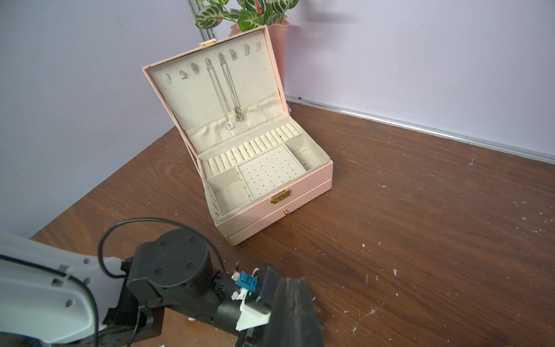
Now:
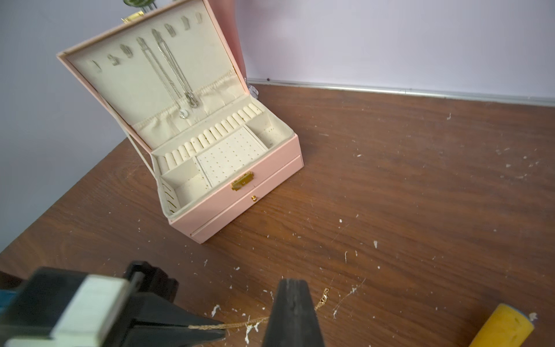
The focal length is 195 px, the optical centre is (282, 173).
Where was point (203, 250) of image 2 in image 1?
[235, 252]
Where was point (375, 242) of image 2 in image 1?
[395, 270]
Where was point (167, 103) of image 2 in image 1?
[218, 115]
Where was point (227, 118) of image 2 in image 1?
[266, 133]
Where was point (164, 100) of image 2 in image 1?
[216, 112]
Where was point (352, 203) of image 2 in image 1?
[375, 230]
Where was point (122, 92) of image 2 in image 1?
[184, 102]
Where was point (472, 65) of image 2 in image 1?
[498, 120]
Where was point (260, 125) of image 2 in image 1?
[295, 144]
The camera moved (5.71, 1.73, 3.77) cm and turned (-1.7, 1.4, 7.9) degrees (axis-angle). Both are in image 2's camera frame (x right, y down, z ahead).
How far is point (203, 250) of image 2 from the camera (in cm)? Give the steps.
Match in image 1: (235, 252)
Lens distortion: small
Corrected for the turn = (235, 252) rotated by (1.7, -1.4, -7.9) degrees = (241, 252)
Shift in x = 241 - 203 = 38 px
Pixels from centre = 241 - 282 = -41 px
Depth = (focal length * move right - pixels from centre * move ahead) / shift = (195 * 5.71 - (-41) * 3.77) / 38 = (1113.45 - (-154.57)) / 38 = 1268.02 / 38 = 33.4 cm
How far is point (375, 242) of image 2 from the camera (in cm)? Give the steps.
Match in image 1: (395, 270)
Lens distortion: small, but non-square pixels can throw off triangulation
Depth: about 29.3 cm
